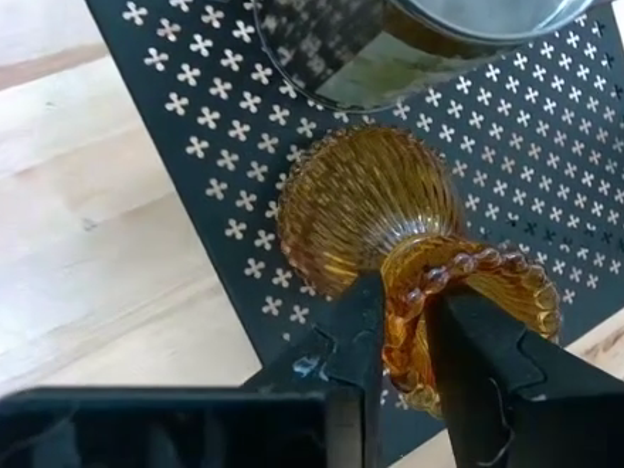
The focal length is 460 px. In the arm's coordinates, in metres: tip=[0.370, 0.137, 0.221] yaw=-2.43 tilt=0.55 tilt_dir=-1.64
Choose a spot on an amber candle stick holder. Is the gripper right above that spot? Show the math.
Amber candle stick holder: pixel (379, 227)
Where the gripper would land: (312, 273)
Error right in the image ≈ -0.001 m
Error up in the image ≈ 0.017 m
Image right, in the arm's axes = (cos(yaw), sin(yaw)) = (cos(-2.43), sin(-2.43)) = (-0.757, -0.653)
Image up, in the arm's axes = (-sin(yaw), cos(yaw)) = (0.653, -0.757)
Move = error right × image right + error up × image up = -0.001 × (-0.757, -0.653) + 0.017 × (0.653, -0.757) = (0.012, -0.012) m
Target = tip + move = (0.370, 0.137) + (0.012, -0.012) = (0.382, 0.125) m
Distance to move = √(0.012² + (-0.012)²) = 0.017 m
Lined up (within 0.02 m)? 0.017 < 0.02, so yes
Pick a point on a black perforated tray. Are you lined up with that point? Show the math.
Black perforated tray: pixel (543, 142)
Where the gripper would land: (312, 273)
Error right in the image ≈ 0.102 m
Error up in the image ≈ 0.056 m
Image right, in the arm's axes = (cos(yaw), sin(yaw)) = (cos(-2.43), sin(-2.43)) = (-0.757, -0.653)
Image up, in the arm's axes = (-sin(yaw), cos(yaw)) = (0.653, -0.757)
Move = error right × image right + error up × image up = 0.102 × (-0.757, -0.653) + 0.056 × (0.653, -0.757) = (-0.041, -0.109) m
Target = tip + move = (0.370, 0.137) + (-0.041, -0.109) = (0.329, 0.028) m
Distance to move = √((-0.041)² + (-0.109)²) = 0.116 m
Lined up (within 0.02 m)? 0.116 ≥ 0.02, so no
